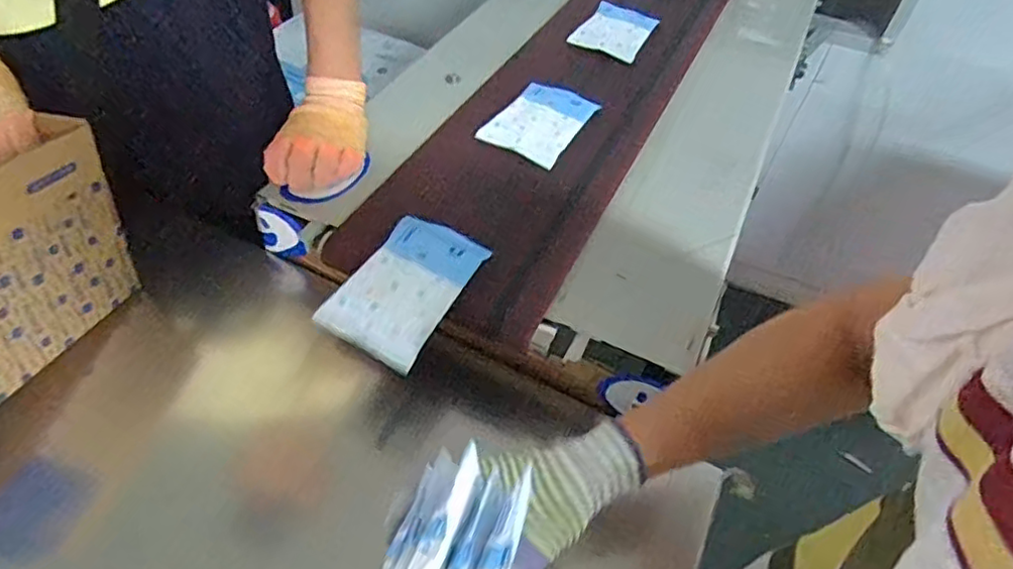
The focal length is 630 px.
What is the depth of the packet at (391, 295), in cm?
51.3
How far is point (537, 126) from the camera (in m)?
0.68
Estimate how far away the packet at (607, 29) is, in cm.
84.2
